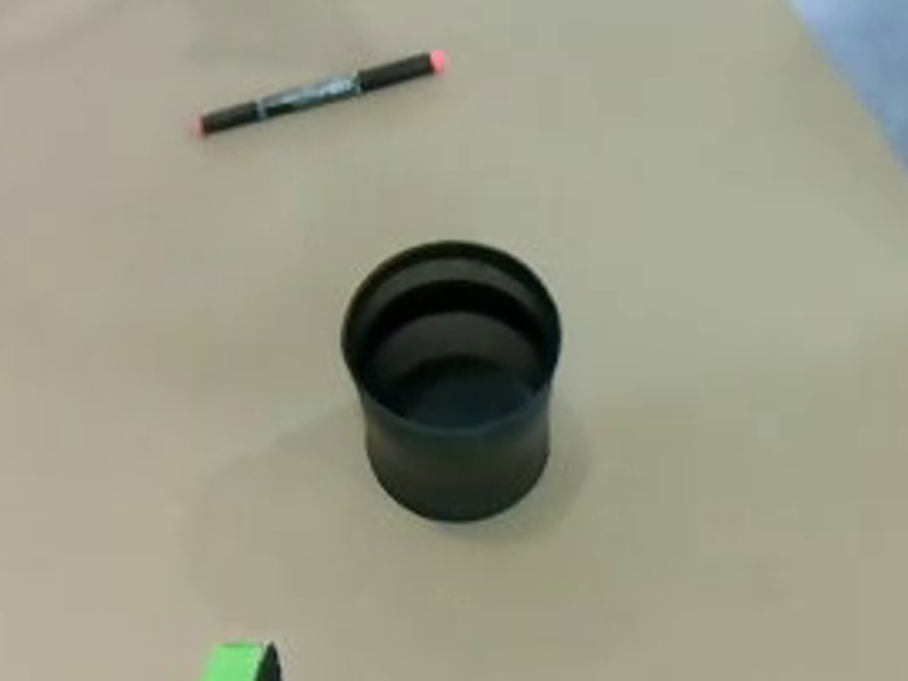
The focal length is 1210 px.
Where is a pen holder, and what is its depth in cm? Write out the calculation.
Pixel: (452, 325)
Edges: (450, 245), (450, 519)
Span in the image = 519 − 245 = 274 px
True span ≈ 11.6 cm
Distance = focal length × true span ÷ span in the image = 1210 × 11.6 ÷ 274 = 51.2 cm
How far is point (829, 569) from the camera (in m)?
0.52
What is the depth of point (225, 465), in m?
0.52
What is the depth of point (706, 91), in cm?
64.7
